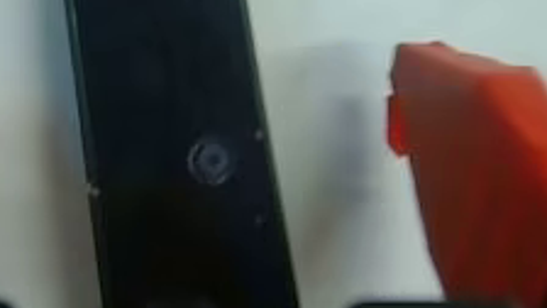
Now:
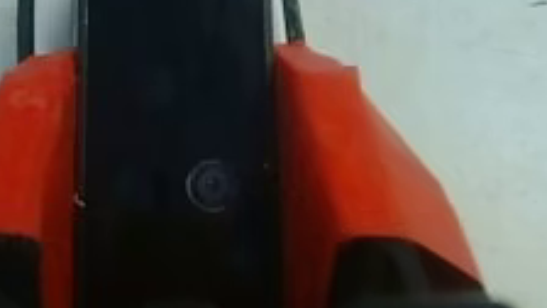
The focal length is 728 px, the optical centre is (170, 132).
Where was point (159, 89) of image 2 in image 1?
moved
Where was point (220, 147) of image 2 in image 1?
moved
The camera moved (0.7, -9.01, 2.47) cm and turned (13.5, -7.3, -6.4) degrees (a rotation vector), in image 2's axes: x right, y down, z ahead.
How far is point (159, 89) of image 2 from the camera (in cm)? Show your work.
Match in image 1: it moved, so can't triangulate
Depth by eye ≈ 11.1 cm
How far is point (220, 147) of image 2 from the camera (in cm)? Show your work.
Match in image 1: it moved, so can't triangulate
Depth by eye ≈ 10.9 cm
